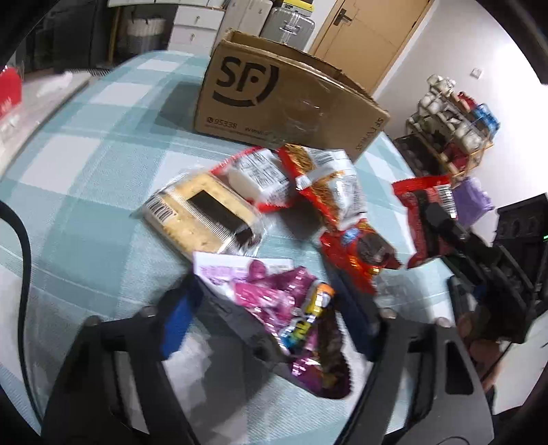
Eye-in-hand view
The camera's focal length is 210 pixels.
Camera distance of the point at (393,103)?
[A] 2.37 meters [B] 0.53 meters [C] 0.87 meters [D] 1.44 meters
A
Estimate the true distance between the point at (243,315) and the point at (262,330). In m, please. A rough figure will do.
0.01 meters
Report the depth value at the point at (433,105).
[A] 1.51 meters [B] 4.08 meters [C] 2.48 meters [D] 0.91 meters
A
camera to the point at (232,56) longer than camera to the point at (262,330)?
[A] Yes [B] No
A
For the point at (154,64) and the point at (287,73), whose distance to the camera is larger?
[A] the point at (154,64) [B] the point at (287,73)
A
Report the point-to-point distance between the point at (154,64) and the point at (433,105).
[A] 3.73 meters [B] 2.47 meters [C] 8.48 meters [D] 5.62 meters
B
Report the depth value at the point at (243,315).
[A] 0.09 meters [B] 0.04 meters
A
